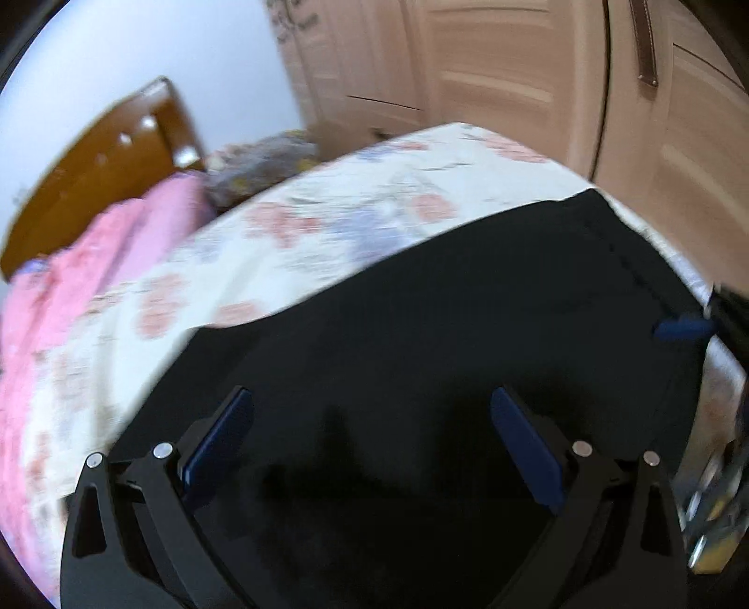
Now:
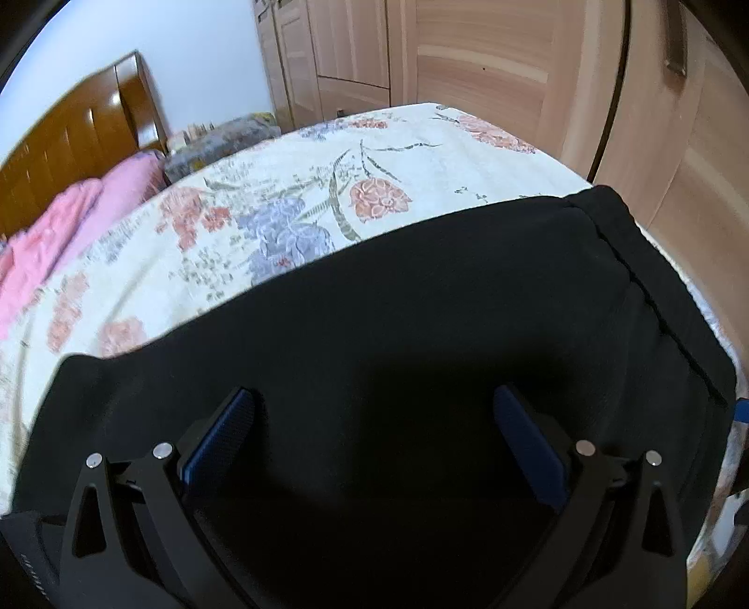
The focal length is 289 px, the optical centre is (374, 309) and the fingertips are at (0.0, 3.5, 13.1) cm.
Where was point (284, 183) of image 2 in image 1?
[356, 198]
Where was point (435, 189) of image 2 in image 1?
[471, 199]
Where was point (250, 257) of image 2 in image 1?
[345, 252]
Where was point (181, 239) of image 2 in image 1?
[279, 241]
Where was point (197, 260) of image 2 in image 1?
[300, 256]
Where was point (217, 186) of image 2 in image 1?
[299, 201]
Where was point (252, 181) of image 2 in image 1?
[331, 197]
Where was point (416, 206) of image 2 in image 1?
[460, 213]
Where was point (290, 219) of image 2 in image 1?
[370, 225]
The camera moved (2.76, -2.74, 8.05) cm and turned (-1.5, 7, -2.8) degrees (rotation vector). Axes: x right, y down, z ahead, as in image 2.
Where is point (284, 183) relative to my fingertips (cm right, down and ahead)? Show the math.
Match in image 1: (356, 198)
Lens distortion: too large to triangulate
Depth ~ 22.8 cm
Right of the camera ~ -7.9 cm
Down from the camera ~ -11.0 cm
Offset = (right, down, depth) - fingertips = (-7.9, -11.0, 22.8) - (0.0, 3.5, 13.1) = (-7.9, -14.5, 9.7) cm
Between the fingers? no
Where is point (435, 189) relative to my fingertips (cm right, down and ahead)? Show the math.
Match in image 1: (471, 199)
Lens distortion: small
With the camera's turn undone = (471, 199) rotated by (1.5, -7, 2.8) degrees = (439, 198)
Disparity in y = 198 - 189 = 9 px, too small to triangulate
Depth ~ 21.2 cm
Right of the camera ~ 4.8 cm
Down from the camera ~ -9.6 cm
Offset = (right, down, depth) - fingertips = (4.8, -9.6, 21.2) - (0.0, 3.5, 13.1) = (4.8, -13.1, 8.1) cm
Between the fingers? no
